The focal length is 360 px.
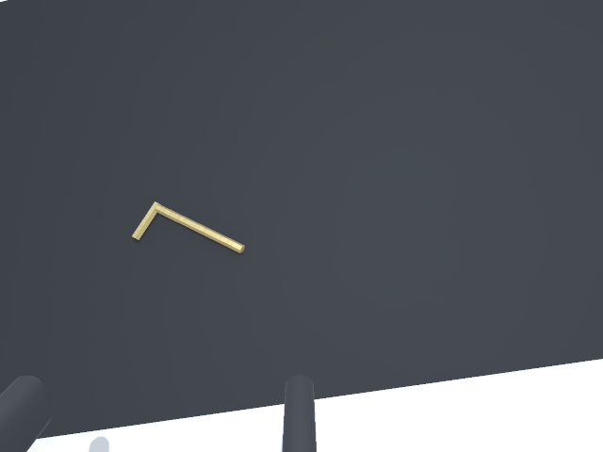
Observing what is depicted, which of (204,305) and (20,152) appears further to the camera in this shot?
(20,152)

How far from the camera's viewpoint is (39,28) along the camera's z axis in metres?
0.231

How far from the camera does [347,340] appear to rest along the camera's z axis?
14.2cm

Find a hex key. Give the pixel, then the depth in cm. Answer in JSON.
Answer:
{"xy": [187, 224], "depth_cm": 16.5}

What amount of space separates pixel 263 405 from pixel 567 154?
16.4 cm

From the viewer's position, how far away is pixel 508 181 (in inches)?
6.14

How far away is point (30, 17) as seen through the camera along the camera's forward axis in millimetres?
236

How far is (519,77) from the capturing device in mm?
173

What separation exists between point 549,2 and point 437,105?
8.5 cm

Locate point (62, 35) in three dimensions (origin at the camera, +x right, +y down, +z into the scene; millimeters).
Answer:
(-149, -119, 226)

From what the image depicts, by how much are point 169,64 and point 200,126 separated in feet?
0.162

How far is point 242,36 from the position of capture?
8.10 inches

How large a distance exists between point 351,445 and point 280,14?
216 mm

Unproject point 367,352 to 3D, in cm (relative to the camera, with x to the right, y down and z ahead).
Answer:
(2.6, 4.9, 14.0)

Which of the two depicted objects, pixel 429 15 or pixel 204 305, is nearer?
pixel 204 305

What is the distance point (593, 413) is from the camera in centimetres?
12.4

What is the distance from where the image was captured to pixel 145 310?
6.19 inches

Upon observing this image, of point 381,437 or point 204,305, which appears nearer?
point 381,437
